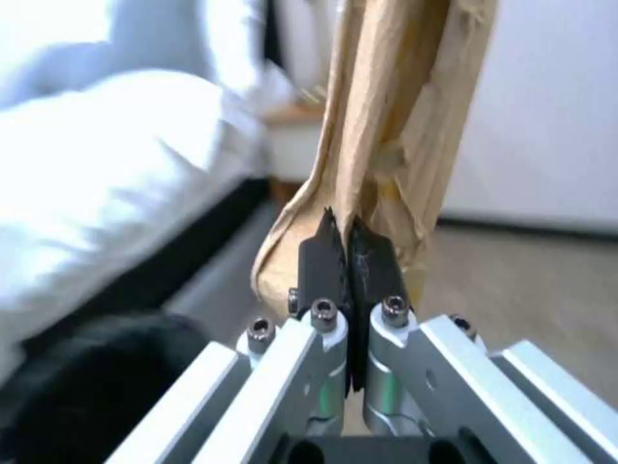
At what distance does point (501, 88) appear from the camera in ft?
3.01

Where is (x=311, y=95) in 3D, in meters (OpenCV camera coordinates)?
(0.005, -0.324, 0.990)

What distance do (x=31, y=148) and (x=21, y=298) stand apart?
8.66 inches

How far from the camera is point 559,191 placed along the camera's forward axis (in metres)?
0.92

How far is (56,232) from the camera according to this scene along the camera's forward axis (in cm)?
60.3

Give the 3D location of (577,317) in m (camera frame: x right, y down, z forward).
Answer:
(0.674, 0.160, 0.784)

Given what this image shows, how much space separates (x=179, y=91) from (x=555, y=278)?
3.590ft

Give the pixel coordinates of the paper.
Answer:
(393, 122)

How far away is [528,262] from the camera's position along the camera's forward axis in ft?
3.15

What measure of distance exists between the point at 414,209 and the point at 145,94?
2.631 ft

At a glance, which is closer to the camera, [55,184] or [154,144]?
[55,184]

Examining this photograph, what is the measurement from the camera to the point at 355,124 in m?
0.13

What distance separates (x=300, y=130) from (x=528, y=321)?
73.7 centimetres

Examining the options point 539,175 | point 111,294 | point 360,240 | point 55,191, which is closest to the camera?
point 360,240

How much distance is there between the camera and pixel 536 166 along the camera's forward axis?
0.93 metres

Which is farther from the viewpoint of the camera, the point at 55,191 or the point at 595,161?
the point at 595,161

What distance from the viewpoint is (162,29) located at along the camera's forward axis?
100.0 centimetres

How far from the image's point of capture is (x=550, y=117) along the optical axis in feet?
2.88
